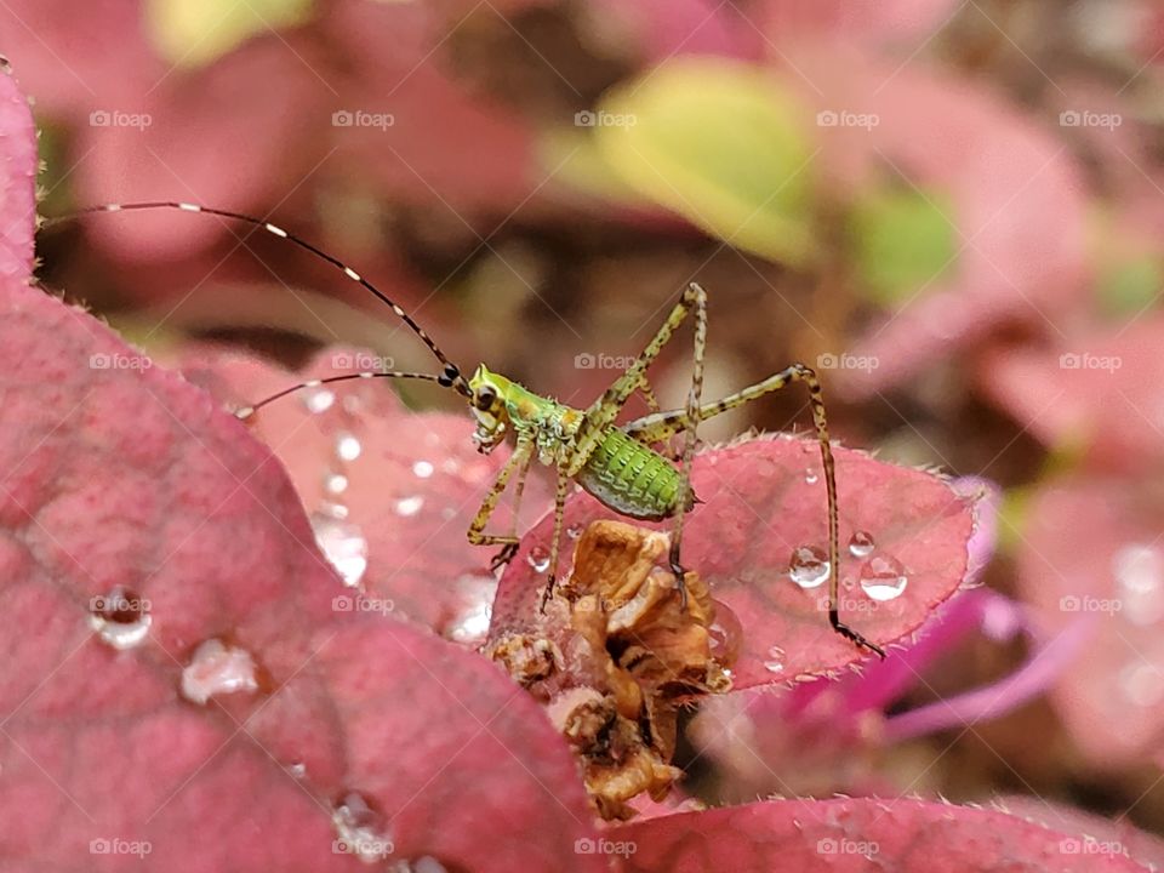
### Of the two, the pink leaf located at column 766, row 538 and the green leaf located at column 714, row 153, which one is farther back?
the green leaf

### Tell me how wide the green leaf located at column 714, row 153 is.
about 1.0 cm

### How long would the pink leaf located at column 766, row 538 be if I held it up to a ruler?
about 1.5 cm

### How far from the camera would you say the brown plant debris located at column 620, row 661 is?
about 5.0 cm

